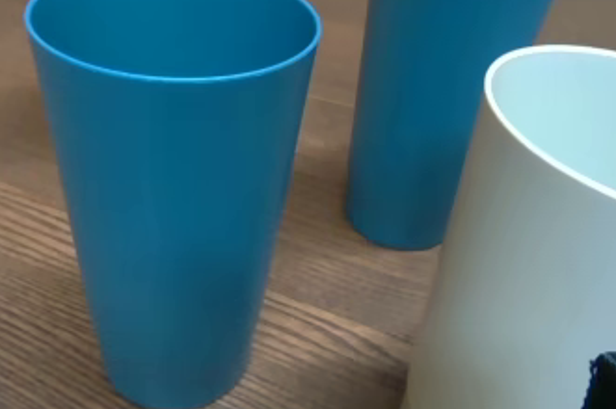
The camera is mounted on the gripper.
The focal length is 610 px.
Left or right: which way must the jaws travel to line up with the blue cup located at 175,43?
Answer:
left
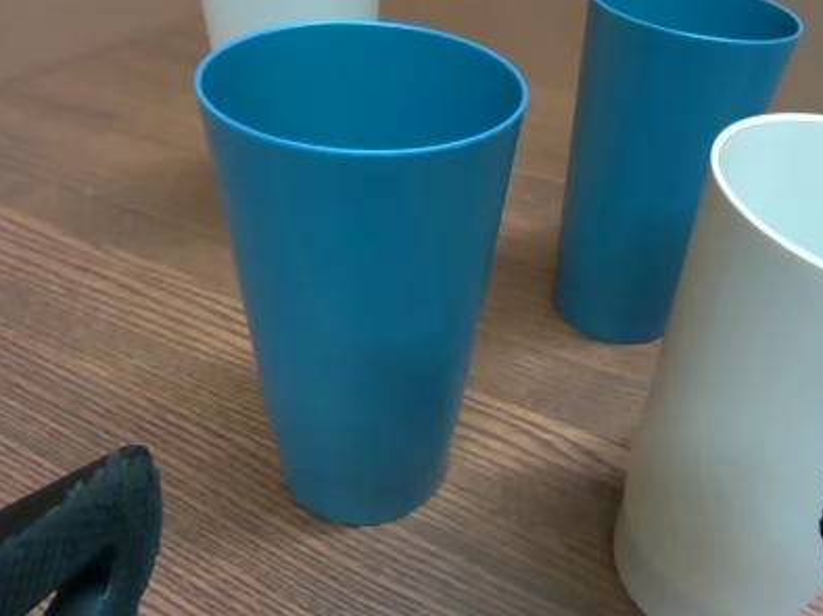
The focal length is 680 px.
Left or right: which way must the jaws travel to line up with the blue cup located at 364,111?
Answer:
left
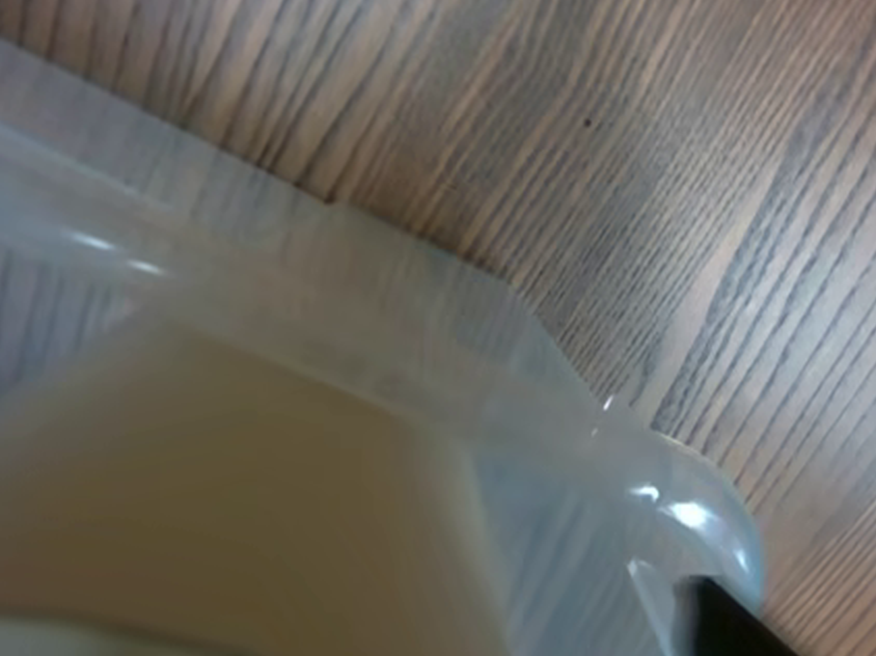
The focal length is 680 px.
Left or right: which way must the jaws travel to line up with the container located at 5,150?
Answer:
left
